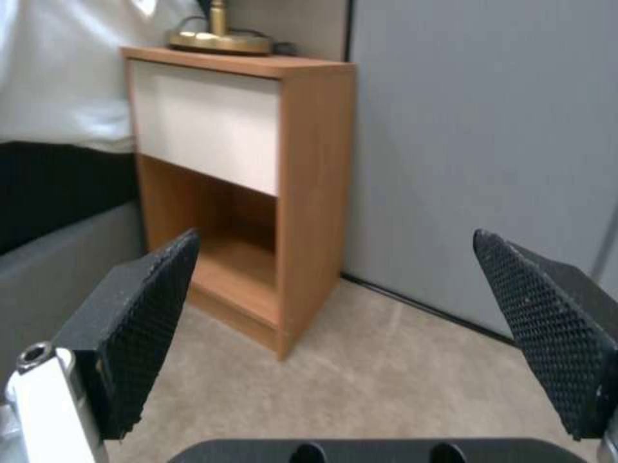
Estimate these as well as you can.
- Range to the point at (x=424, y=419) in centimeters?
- It's 56.7 cm away.
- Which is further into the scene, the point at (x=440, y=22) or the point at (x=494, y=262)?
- It would be the point at (x=440, y=22).
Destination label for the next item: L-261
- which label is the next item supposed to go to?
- The next item should go to L-261.
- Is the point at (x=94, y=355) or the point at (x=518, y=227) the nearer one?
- Closer: the point at (x=94, y=355)
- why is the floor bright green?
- It isn't, it's beige.
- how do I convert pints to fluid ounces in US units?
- Multiply the number of US pints by 16 to get US fluid ounces.
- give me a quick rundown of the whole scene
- A wooden cabinet with a white front panel and an open shelf stands in a corner by a plain grey partition, with a brass-coloured lamp base on top. To its left is what looks like part of a bed with white and black fabric, and the floor is beige. Two dark textured gripper fingers are in the foreground.
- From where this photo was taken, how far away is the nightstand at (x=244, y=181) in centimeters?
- 56.9 cm from the camera.
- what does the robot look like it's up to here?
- The open gripper is facing a bedside area, but it isn't holding anything and the exact task isn't clear.
